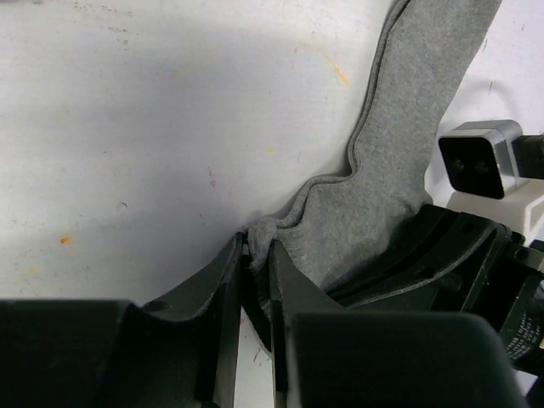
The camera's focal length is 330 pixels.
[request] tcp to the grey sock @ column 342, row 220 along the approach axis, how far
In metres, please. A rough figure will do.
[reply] 0.03 metres.
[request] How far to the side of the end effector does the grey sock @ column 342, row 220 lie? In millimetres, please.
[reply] 46 millimetres to the right.
